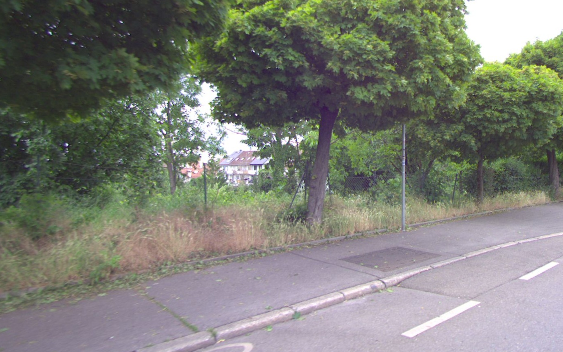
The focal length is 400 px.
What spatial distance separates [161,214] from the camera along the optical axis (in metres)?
7.02

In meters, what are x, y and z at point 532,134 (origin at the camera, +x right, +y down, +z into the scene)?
(7.54, -1.20, 11.72)

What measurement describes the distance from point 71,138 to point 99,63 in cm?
1053

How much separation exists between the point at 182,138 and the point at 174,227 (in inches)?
708

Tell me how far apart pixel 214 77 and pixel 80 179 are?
25.1 feet

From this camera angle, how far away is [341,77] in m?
8.19

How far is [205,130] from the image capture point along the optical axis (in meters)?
22.2

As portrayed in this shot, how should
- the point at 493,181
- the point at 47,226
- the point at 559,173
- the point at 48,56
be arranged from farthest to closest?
1. the point at 559,173
2. the point at 493,181
3. the point at 47,226
4. the point at 48,56

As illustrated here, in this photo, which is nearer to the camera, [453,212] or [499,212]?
[453,212]

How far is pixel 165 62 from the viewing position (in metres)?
4.81

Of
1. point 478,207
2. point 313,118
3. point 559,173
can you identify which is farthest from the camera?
point 559,173

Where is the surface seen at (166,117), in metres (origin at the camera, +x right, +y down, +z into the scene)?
(-5.75, -2.85, 20.64)

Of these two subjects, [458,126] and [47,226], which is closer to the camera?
[47,226]

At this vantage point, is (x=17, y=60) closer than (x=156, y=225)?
Yes

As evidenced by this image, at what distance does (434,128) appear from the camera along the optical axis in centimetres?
1165

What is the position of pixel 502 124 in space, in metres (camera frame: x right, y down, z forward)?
(6.20, -1.40, 11.01)

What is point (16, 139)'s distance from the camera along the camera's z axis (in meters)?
11.8

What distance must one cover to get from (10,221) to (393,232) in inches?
283

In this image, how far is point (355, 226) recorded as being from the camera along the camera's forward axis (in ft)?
30.3

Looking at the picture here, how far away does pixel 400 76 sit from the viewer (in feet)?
21.9

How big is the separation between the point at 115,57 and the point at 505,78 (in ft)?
34.7

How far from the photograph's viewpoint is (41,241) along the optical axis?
6.11m

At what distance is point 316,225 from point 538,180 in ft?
48.9
